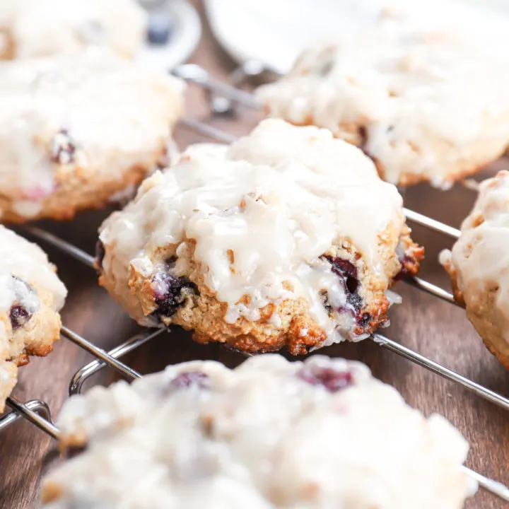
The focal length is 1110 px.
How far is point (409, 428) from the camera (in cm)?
20.1
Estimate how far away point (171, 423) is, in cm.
20.3
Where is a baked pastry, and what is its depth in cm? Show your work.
Position in the image: (261, 244)
Opposite edges: (100, 255), (408, 232)
Size in the image = sqrt((408 - 100)^2 + (255 - 232)^2) = 309 px
Actual size: about 7.0 cm
Depth = focal length * actual size / size in the image = 1110 * 7.0 / 309 = 25.1 cm
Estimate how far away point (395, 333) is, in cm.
27.3
